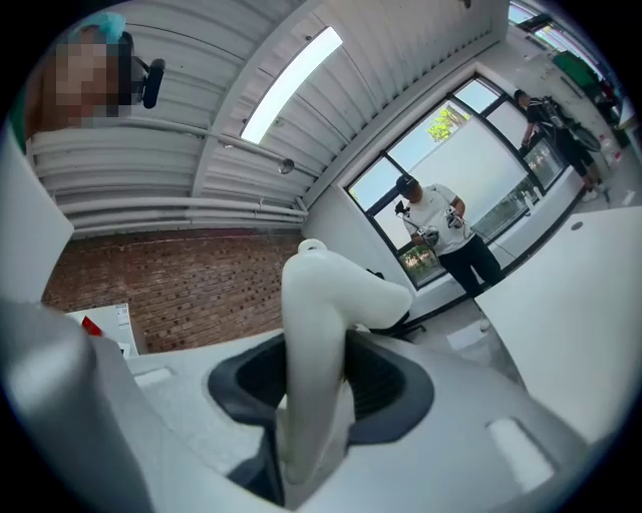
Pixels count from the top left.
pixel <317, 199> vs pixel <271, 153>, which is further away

pixel <317, 199>

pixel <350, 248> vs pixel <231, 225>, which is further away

pixel <350, 248>

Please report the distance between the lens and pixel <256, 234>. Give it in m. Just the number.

2.11

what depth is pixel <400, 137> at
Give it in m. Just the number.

1.95

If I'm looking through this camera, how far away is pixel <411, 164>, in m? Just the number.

1.98

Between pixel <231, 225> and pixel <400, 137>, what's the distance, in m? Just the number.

2.95

